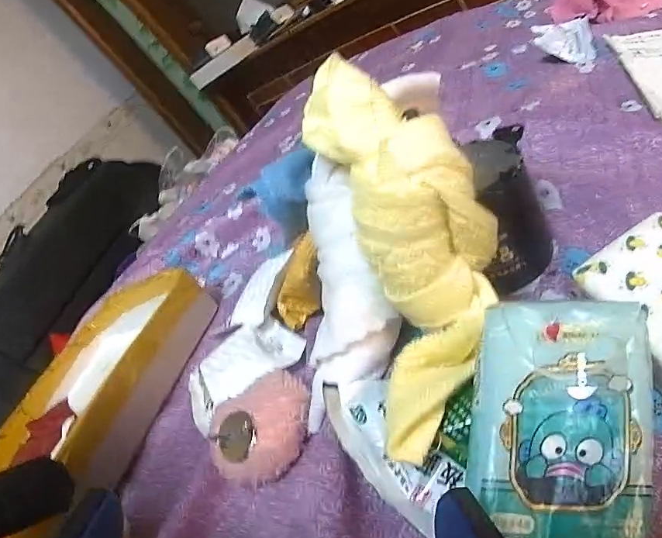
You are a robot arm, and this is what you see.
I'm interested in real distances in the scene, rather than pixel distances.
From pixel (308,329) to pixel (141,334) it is twelve centimetres.
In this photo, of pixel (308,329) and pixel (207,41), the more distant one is pixel (207,41).
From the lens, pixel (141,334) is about thirty centimetres away.
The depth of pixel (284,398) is twenty-one centimetres.
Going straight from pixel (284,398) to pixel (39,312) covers one hundred twenty-eight centimetres.
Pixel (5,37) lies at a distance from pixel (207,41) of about eighty-four centimetres.
